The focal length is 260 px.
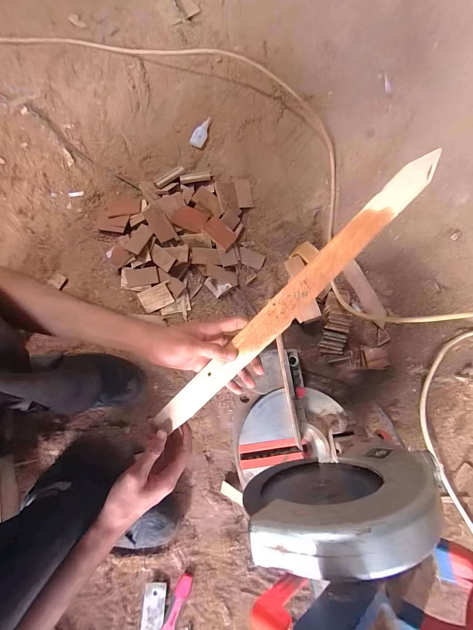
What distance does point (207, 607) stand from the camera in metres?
0.481

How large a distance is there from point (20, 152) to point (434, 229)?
3.451 ft

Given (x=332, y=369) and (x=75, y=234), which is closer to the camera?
(x=332, y=369)

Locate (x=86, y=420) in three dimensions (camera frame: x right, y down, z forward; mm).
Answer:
(-310, 219, 546)

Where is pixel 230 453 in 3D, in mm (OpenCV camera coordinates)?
(-13, 286, 542)

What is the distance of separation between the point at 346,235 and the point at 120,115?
74.8cm

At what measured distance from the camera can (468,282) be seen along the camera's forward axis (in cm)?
58.5

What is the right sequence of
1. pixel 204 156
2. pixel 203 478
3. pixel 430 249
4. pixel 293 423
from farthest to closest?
pixel 204 156, pixel 430 249, pixel 203 478, pixel 293 423

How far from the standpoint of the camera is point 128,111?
70.3cm

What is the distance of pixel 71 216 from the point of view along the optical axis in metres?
0.644

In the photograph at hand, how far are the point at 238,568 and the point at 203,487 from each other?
150mm

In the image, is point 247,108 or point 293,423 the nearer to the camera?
point 293,423

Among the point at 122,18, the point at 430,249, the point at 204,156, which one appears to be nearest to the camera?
the point at 430,249

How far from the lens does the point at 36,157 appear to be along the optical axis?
68.5cm

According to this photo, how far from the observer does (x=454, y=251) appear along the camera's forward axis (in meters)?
0.596

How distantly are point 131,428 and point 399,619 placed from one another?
19.39 inches

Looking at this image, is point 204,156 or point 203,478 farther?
point 204,156

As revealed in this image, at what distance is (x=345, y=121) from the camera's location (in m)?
0.658

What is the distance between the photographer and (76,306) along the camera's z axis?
1.170ft

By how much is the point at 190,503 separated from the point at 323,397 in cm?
33.2

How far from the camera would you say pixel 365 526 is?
0.723 ft

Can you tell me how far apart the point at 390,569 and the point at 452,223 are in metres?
0.676

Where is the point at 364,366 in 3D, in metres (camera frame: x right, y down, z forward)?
(0.256, 0.102, 0.526)
